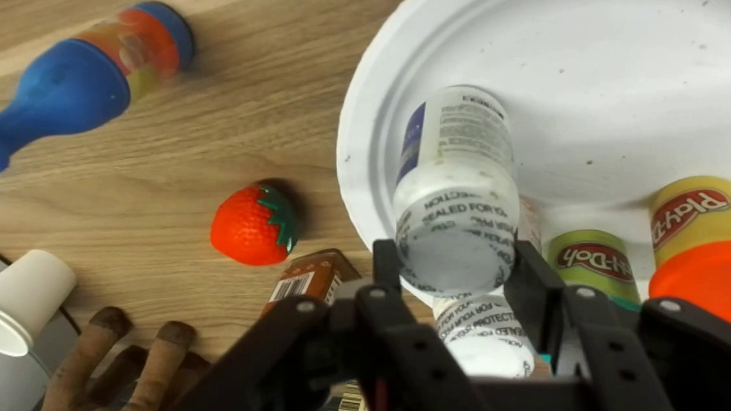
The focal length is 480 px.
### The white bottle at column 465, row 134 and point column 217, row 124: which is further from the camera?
point column 217, row 124

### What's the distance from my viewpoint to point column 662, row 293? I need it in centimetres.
17.9 centimetres

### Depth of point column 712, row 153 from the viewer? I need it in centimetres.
19.6 centimetres

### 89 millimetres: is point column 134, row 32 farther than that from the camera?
yes

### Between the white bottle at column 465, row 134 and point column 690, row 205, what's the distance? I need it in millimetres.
99 millimetres

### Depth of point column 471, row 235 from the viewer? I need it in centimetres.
15.3 centimetres

